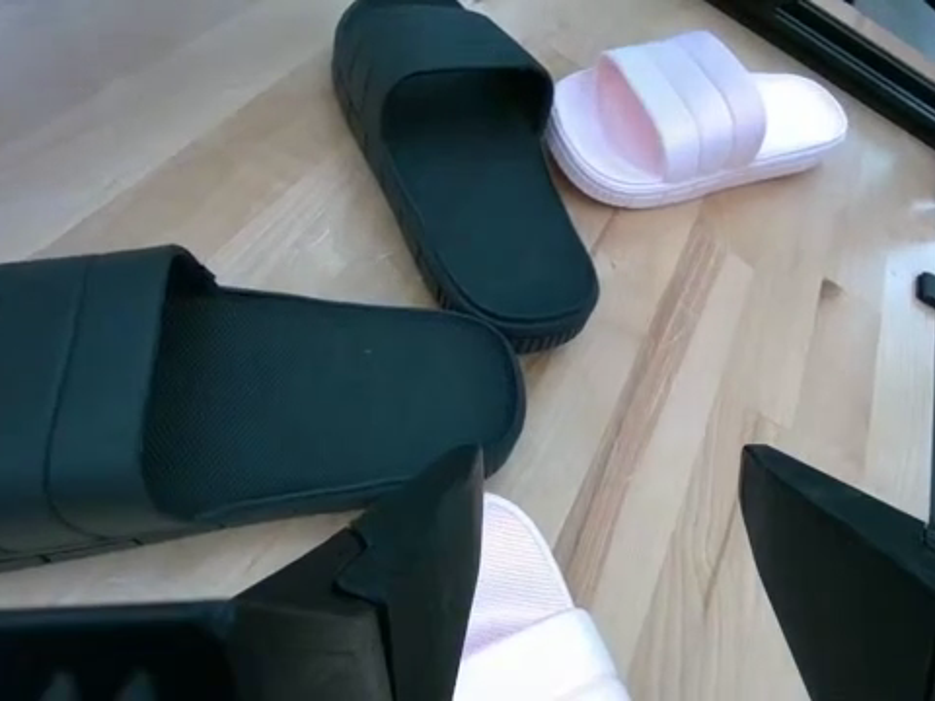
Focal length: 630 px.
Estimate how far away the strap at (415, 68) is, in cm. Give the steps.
Actual size ~ 10.0 cm
Edge pixels: (340, 73), (536, 62)
Size in the image = sqrt((536 - 340)**2 + (73 - 62)**2) = 196 px
Depth = focal length * actual size / size in the image = 630 * 10.0 / 196 = 32.1 cm
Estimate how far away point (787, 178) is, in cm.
46.1
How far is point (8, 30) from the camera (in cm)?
28.6
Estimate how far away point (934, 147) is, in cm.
57.2
